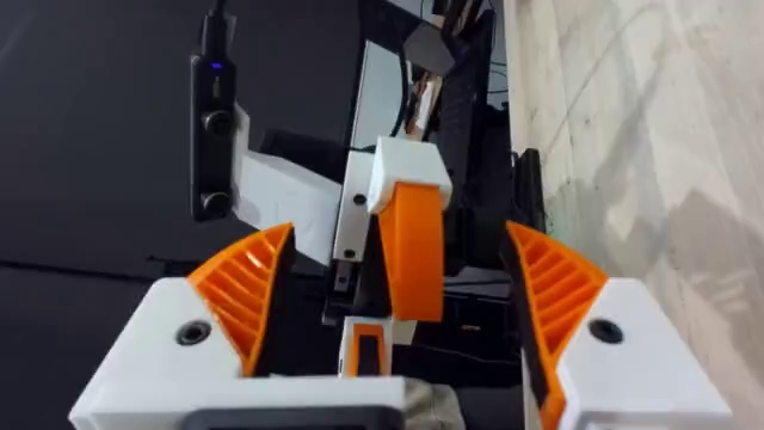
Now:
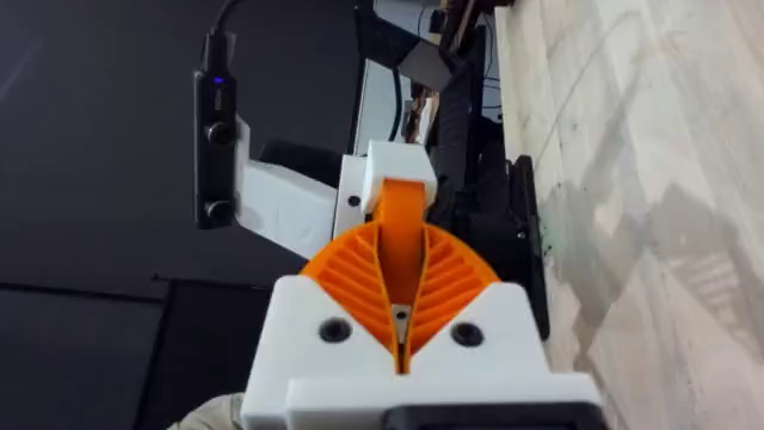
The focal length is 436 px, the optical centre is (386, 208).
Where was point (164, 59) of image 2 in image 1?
[159, 35]
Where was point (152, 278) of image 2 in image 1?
[147, 259]
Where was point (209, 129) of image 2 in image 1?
[206, 118]
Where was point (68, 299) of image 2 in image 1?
[63, 278]
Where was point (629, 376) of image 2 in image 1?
hidden
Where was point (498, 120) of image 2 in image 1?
[502, 107]
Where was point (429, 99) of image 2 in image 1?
[430, 83]
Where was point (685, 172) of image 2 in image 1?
[709, 178]
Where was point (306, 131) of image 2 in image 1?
[304, 113]
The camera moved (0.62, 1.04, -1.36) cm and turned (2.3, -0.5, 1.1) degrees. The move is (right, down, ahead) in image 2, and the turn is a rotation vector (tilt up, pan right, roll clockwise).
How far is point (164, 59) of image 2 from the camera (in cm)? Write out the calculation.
In image 1: (159, 35)
Lens distortion: small
Without the rotation = (159, 35) rotated by (-2.3, 0.5, -1.1) degrees = (164, 60)
Parallax in y = 60 - 59 = 1 px, too small to triangulate
Estimated depth ≈ 261.6 cm
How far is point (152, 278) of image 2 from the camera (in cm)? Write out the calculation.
In image 1: (147, 259)
Lens distortion: small
Without the rotation = (147, 259) rotated by (-2.3, 0.5, -1.1) degrees = (152, 281)
Parallax in y = 281 - 278 = 3 px, too small to triangulate
Estimated depth ≈ 212.8 cm
